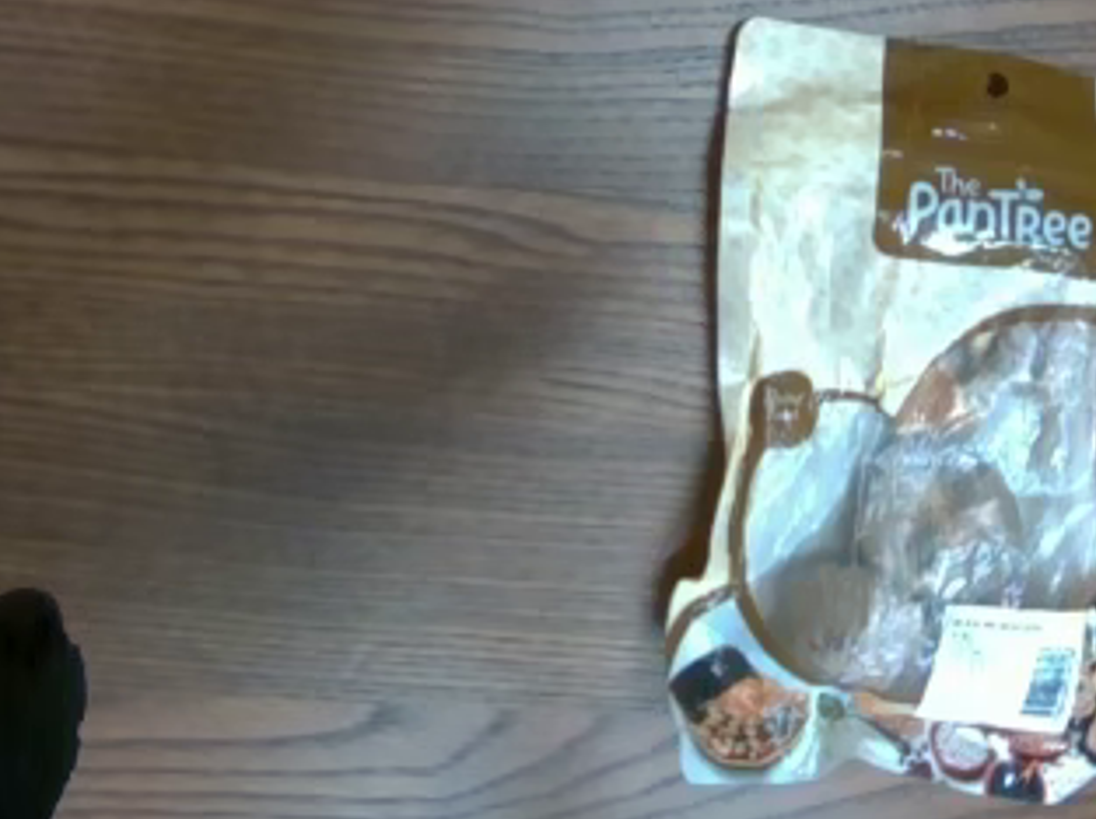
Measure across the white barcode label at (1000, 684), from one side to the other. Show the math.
Actual span ≈ 3.6 cm
Edges: (995, 727), (1009, 609)
Span in the image = √((1009 − 995)² + (727 − 609)²) = 119 px
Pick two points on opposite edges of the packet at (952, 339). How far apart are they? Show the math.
Actual span ≈ 21.4 cm
Edges: (903, 770), (985, 54)
Span in the image = √((985 − 903)² + (770 − 54)²) = 721 px
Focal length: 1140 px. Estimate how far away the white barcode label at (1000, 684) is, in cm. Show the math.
Distance from the camera = focal length × actual span / span in the image = 1140 × 3.6 / 119 = 34.5 cm
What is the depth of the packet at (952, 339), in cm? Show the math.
Distance from the camera = focal length × actual span / span in the image = 1140 × 21.4 / 721 = 33.8 cm
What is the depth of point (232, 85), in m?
0.319
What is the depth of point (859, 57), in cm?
33.1
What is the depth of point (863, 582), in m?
0.333
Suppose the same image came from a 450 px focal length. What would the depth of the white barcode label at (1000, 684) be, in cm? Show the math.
Distance from the camera = focal length × actual span / span in the image = 450 × 3.6 / 119 = 13.6 cm
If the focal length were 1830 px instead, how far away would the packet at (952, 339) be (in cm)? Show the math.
Distance from the camera = focal length × actual span / span in the image = 1830 × 21.4 / 721 = 54.3 cm
